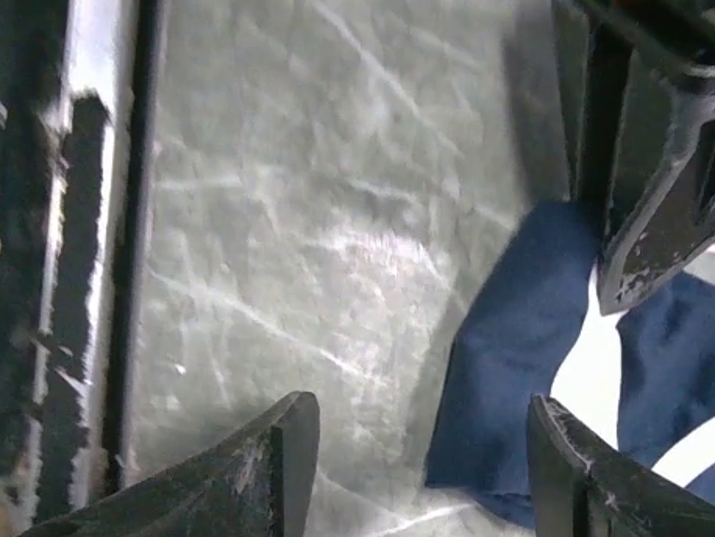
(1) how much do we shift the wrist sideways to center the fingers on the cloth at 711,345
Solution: My estimate is 0.089 m right.
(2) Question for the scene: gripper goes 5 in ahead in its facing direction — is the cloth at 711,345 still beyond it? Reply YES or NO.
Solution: NO
